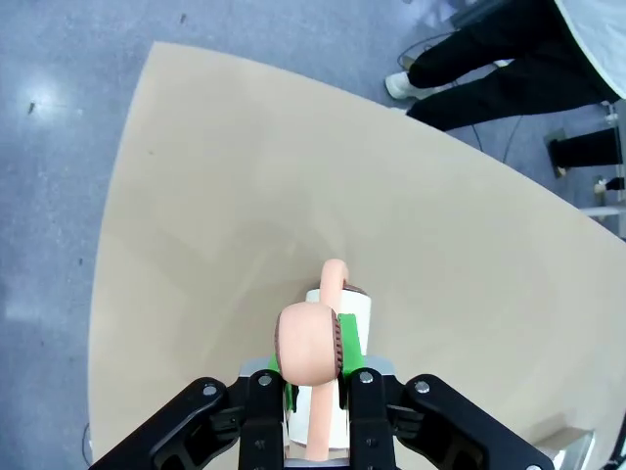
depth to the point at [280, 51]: 1156 millimeters
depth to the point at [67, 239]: 894 millimeters
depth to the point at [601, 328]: 486 millimeters
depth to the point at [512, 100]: 779 millimeters
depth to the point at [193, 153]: 226 millimeters
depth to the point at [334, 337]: 119 millimeters
